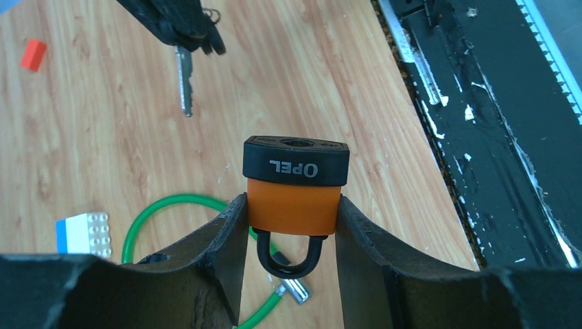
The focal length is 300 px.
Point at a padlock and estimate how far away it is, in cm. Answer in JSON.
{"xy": [294, 167], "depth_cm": 12.3}
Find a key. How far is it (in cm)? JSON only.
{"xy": [182, 54], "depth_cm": 12.2}
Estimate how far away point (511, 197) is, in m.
0.278
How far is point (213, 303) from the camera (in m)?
0.076
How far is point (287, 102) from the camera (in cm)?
35.8
